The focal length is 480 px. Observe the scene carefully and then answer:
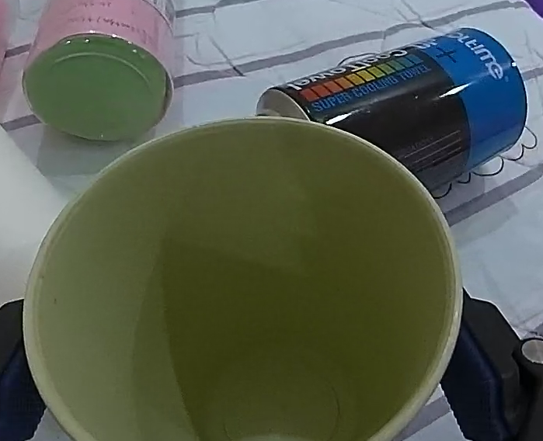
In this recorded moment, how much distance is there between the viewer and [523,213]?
0.215 metres

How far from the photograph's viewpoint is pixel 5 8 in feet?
0.662

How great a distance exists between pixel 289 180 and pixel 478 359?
0.192ft

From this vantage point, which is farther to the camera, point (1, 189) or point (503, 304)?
point (503, 304)

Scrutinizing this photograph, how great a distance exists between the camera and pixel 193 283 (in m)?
0.128

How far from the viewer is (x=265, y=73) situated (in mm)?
247

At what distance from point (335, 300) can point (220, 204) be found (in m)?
0.043

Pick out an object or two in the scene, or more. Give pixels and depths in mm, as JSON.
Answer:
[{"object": "green cup", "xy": [248, 315], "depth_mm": 145}, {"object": "pink-and-green canister", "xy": [109, 19], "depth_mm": 168}, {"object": "black-and-blue can", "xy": [404, 100], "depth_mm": 164}]

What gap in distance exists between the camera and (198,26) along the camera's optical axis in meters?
0.261

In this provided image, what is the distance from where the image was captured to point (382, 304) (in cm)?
11.5

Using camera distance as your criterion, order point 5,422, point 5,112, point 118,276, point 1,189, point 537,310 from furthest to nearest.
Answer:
1. point 5,112
2. point 537,310
3. point 1,189
4. point 118,276
5. point 5,422

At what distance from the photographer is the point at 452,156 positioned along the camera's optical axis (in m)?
0.176

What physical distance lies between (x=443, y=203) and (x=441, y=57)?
69 millimetres

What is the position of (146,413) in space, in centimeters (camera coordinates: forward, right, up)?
(11.2, -3.0, -5.0)

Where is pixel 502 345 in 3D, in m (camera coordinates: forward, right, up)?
(0.082, 0.043, -0.025)

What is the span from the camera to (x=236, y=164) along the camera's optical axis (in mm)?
109

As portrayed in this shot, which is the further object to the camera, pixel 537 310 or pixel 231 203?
pixel 537 310
